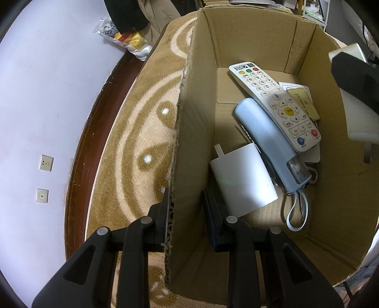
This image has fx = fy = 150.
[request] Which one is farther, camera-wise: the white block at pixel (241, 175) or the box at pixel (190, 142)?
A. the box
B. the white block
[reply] B
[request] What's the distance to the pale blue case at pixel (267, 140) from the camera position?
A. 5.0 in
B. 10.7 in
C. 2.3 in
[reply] A
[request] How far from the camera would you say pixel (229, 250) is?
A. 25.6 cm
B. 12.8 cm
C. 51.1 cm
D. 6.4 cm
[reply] D
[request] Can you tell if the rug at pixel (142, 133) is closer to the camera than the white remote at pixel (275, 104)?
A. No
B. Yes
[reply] A
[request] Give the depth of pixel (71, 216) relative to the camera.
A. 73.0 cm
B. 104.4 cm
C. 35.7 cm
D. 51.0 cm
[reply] A
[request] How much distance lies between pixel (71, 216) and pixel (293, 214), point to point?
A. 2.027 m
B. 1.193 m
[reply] B
